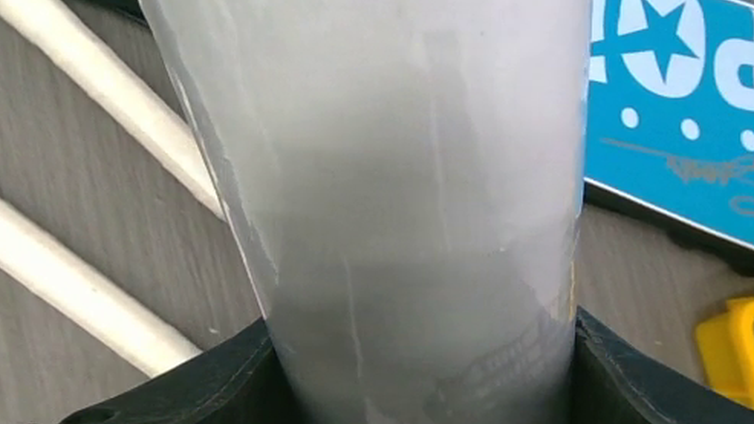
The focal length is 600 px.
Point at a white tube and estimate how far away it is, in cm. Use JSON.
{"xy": [23, 0], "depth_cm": 29.9}
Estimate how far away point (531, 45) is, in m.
0.069
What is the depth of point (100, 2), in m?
0.329
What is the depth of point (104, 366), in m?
0.311
